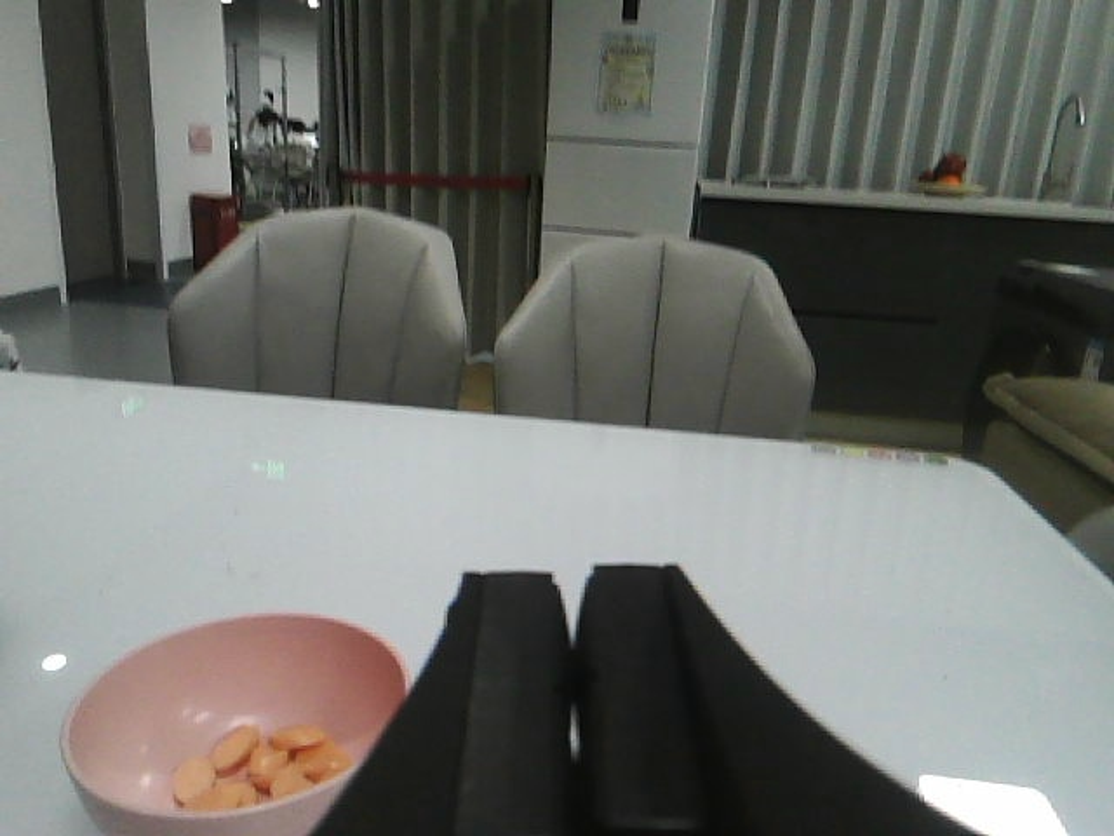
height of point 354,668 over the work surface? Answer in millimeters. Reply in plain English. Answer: It's 42 millimeters up.
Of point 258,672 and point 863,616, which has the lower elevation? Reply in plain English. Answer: Point 863,616 is lower.
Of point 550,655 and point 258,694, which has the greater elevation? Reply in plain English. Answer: It's point 550,655.
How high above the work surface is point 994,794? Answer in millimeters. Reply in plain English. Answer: Its height is 0 millimeters.
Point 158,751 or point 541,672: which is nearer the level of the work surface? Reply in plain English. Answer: It's point 158,751.
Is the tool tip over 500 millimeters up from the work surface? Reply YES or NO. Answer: NO
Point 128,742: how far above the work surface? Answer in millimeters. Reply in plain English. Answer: Its height is 28 millimeters.
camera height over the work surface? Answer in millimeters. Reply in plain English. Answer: The camera is at 283 millimeters.
